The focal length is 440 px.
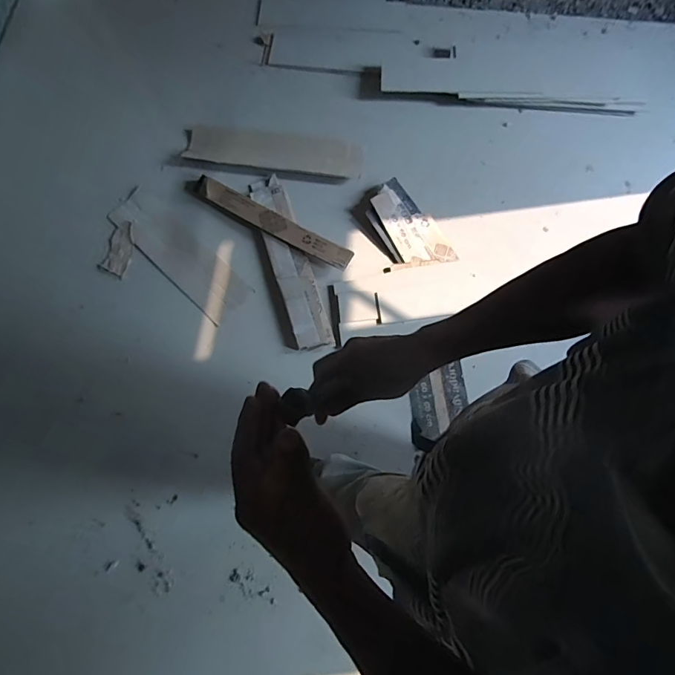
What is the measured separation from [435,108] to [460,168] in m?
0.23

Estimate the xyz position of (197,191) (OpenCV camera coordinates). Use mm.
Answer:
(-477, -503, 1490)

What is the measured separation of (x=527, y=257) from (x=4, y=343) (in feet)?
5.93

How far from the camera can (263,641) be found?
119.7cm

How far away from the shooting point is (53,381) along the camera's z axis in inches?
55.03

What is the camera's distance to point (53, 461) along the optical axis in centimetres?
131.3

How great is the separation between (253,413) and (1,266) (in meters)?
1.77

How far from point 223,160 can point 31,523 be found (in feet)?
4.13

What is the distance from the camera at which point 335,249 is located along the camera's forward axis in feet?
4.52

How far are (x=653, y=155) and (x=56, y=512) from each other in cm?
225.7

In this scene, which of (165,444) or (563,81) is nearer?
(165,444)

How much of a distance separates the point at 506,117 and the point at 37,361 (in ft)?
6.02

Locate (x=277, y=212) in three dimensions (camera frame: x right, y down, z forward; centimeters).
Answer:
(-20.3, -42.6, 147.4)

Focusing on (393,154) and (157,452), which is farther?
(393,154)

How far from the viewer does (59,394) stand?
4.510 feet

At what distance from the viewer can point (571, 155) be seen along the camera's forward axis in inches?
60.41

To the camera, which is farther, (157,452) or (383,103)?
(383,103)

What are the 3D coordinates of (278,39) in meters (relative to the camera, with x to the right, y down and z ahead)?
(-0.227, -1.145, 1.646)

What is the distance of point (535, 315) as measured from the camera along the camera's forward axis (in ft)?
1.50

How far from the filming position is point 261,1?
1649 mm

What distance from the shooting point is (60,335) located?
57.46 inches
